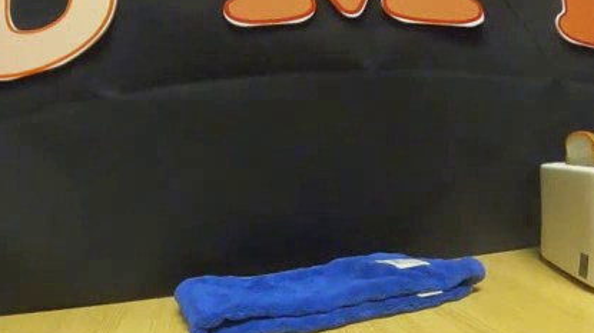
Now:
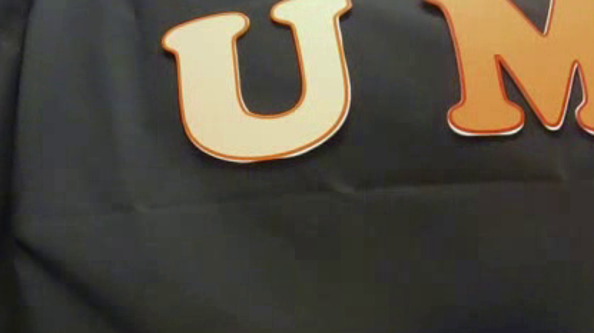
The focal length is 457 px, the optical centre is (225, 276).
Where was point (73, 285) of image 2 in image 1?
out of view
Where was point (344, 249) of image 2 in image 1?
[109, 161]
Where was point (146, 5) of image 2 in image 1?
out of view
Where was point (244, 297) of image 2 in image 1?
[15, 223]
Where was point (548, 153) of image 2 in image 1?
[349, 44]
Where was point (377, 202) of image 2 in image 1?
[141, 107]
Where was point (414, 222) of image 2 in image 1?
[183, 125]
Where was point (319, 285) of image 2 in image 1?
[87, 202]
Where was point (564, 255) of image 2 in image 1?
[370, 154]
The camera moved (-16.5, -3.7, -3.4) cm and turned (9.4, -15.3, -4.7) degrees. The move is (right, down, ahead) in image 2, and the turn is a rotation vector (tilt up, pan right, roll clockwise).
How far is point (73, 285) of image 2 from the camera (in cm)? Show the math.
In image 1: out of view, so can't triangulate
Depth ≈ 82.4 cm
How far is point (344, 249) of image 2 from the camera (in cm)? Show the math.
In image 1: (109, 161)
Lens distortion: too large to triangulate
Depth ≈ 68.7 cm
